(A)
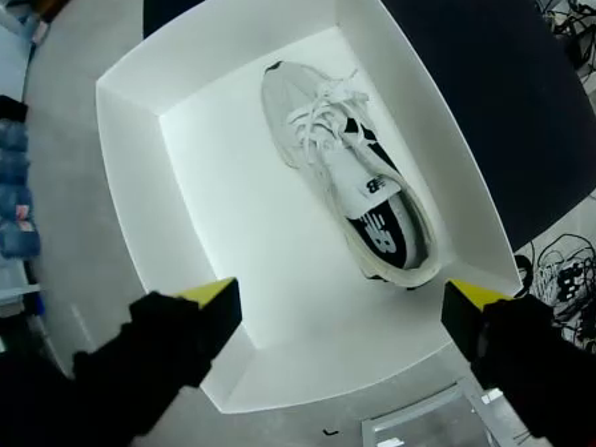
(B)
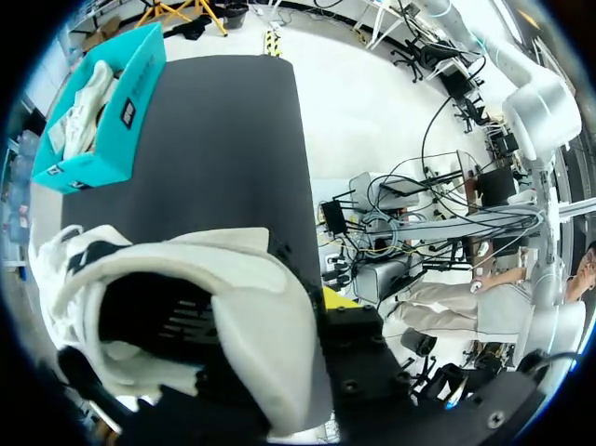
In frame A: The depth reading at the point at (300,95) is 27 cm.
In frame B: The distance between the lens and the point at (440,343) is 158 cm.
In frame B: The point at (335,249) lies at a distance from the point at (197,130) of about 98 cm.
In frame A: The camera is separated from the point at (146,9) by 38 cm.
